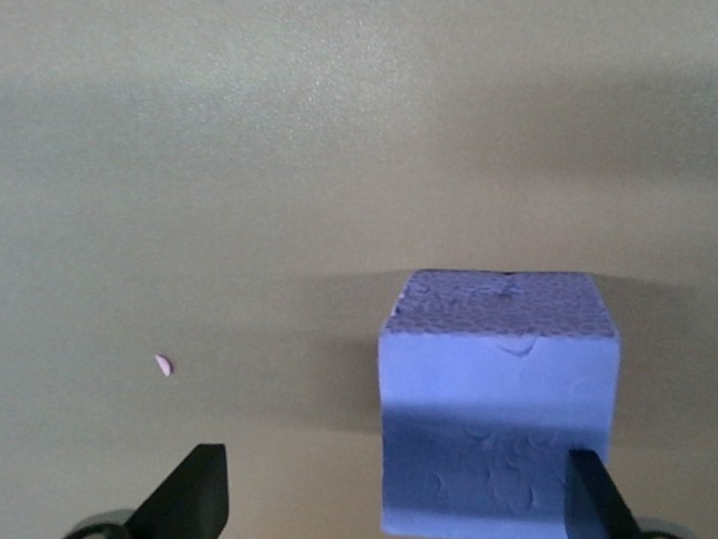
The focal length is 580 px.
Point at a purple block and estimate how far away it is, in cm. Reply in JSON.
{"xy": [499, 364], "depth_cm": 14.2}
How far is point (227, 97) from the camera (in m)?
0.189
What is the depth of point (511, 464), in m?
0.148
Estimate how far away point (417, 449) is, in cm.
15.0
